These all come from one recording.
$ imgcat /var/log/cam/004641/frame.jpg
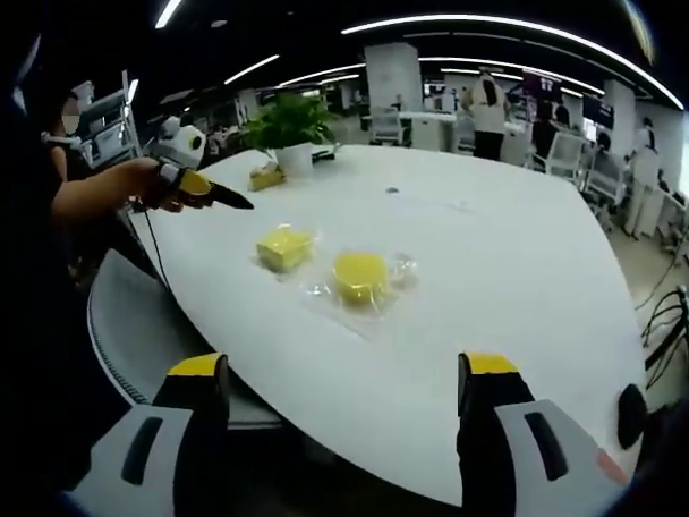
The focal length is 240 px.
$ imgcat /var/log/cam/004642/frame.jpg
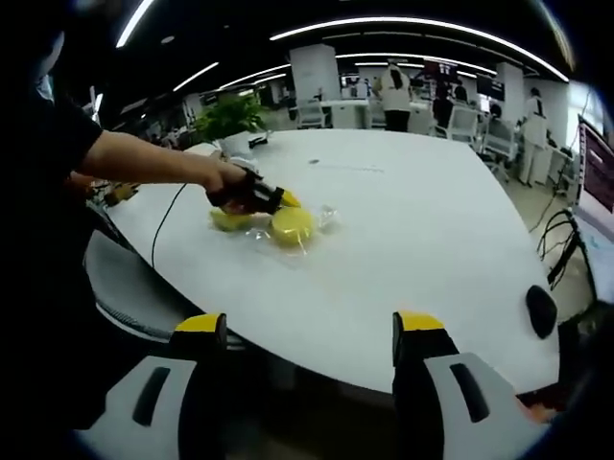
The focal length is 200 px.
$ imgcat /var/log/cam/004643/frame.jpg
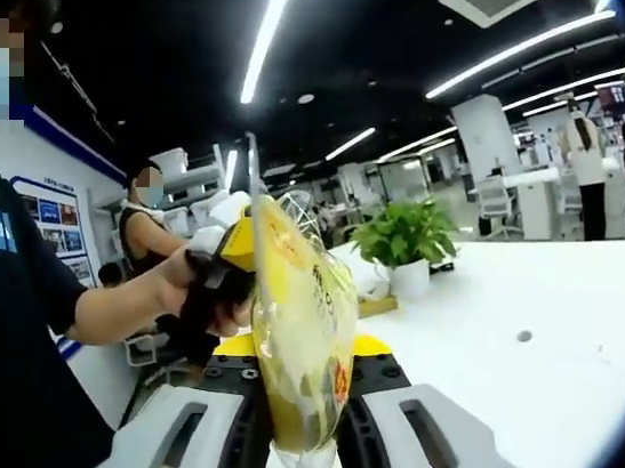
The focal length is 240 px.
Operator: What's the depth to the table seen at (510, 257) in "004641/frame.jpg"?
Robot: 377 millimeters
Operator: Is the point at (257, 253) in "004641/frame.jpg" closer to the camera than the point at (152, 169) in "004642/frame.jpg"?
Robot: no
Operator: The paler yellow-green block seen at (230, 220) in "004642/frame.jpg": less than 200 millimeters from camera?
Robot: no
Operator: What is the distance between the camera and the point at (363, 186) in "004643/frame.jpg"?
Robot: 5200 millimeters
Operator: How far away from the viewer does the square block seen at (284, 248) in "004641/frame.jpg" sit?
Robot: 416 millimeters
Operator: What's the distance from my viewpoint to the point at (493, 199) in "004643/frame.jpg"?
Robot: 2485 millimeters
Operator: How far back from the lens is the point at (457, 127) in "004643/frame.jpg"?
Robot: 4148 millimeters
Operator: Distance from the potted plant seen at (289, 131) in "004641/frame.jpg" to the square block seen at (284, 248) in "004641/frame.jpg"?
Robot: 573 millimeters
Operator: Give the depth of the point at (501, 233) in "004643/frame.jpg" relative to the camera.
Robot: 2595 millimeters
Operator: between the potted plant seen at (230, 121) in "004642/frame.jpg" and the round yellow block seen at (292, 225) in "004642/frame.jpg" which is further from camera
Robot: the potted plant
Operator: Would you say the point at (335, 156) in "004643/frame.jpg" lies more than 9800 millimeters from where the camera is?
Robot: no
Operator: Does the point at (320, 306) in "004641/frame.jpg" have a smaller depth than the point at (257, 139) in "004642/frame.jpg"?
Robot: yes
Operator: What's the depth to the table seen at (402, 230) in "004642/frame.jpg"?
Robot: 364 millimeters
